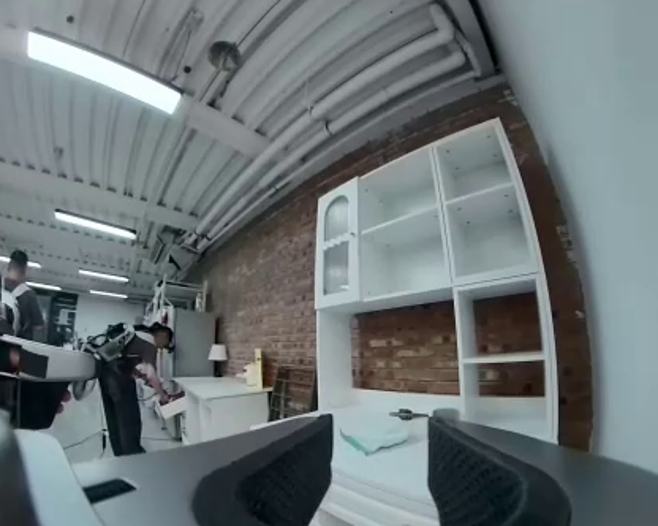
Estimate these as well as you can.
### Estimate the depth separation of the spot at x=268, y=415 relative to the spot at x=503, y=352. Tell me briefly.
By about 898 mm.

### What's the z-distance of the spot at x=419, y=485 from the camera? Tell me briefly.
Roughly 344 mm from the viewpoint.

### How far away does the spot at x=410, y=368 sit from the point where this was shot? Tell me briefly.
Somewhere near 1068 mm.

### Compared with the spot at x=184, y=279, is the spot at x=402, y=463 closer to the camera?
Yes.

